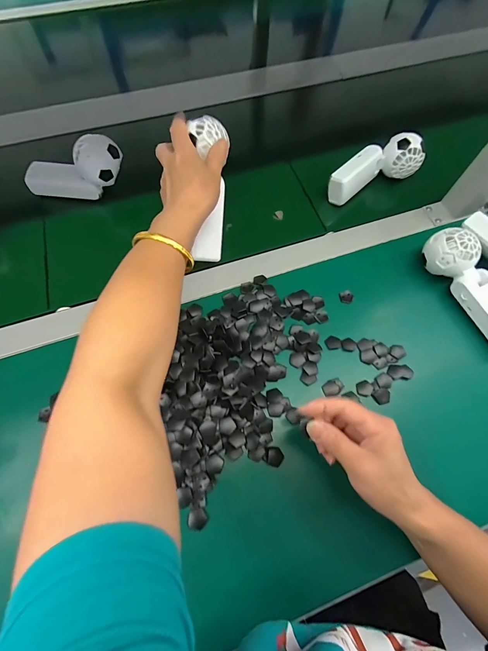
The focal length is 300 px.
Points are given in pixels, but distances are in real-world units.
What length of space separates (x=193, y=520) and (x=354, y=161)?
518mm

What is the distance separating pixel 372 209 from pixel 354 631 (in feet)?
1.856

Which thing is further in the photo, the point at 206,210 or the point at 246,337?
the point at 246,337

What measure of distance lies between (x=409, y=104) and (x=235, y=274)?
0.582 m

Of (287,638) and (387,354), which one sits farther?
(387,354)

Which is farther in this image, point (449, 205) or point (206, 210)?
point (449, 205)

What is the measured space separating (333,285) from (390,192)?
7.43 inches

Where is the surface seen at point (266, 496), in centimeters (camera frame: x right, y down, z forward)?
(2.7, 20.5, 36.0)

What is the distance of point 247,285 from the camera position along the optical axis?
406 mm

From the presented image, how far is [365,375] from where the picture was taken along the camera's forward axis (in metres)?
0.363

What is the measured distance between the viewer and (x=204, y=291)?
0.637 m

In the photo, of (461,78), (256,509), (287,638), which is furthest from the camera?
(461,78)

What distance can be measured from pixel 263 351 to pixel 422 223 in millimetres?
331

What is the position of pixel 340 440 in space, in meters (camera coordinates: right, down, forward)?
(0.088, 0.104, 0.273)

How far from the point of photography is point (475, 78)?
564 mm

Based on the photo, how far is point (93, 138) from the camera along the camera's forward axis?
0.403 meters

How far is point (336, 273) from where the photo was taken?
52.8cm

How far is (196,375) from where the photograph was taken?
33.9cm

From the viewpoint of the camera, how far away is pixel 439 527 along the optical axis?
251 millimetres

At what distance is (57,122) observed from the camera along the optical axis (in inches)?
39.58

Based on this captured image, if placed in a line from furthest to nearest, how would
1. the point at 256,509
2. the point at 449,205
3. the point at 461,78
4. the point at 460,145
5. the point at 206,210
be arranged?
the point at 460,145
the point at 461,78
the point at 449,205
the point at 256,509
the point at 206,210

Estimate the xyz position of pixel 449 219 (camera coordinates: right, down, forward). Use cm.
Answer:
(31.6, -16.2, 46.2)

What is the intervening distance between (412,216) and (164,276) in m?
0.405
